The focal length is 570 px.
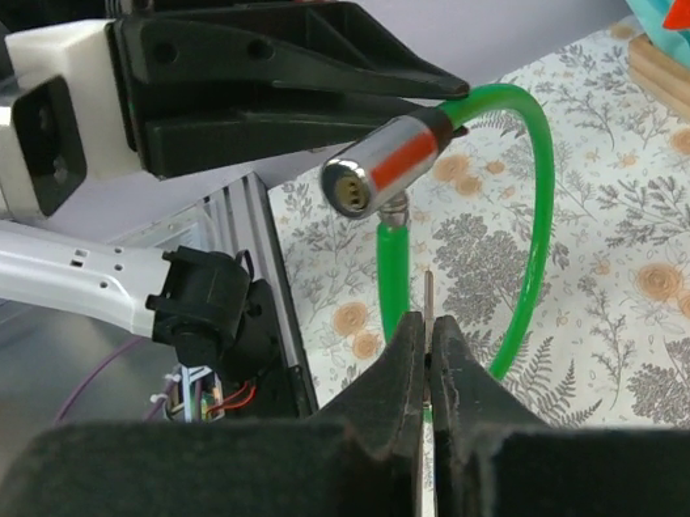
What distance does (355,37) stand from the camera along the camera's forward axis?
247mm

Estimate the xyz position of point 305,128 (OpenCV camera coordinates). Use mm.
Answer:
(-15, -52, 231)

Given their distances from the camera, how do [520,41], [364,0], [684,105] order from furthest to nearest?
[520,41] > [364,0] > [684,105]

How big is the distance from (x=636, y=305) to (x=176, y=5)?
42.6 cm

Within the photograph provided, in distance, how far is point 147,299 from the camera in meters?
0.49

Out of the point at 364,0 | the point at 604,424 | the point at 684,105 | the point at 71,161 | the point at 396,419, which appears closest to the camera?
the point at 396,419

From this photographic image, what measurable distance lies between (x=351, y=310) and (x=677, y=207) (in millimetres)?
344

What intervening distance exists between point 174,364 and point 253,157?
18.46 inches

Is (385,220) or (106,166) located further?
(106,166)

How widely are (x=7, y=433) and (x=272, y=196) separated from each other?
1.323ft

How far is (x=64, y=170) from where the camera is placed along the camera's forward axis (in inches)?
8.58

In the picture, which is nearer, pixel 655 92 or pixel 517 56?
pixel 655 92

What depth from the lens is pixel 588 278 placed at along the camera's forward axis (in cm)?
50.5

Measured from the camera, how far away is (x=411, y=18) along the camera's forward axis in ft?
2.34

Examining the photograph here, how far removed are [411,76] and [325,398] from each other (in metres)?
0.39

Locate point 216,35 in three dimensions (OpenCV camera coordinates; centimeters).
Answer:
(-4.5, -8.0, 21.1)

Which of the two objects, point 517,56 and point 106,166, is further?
point 517,56

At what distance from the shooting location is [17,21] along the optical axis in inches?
11.17

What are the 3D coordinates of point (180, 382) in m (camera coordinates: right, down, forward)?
(-0.172, 0.132, 0.636)

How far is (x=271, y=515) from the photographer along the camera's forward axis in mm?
32

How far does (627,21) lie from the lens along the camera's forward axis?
0.70 m

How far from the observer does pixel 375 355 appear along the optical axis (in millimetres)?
554

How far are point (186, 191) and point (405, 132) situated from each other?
677 mm
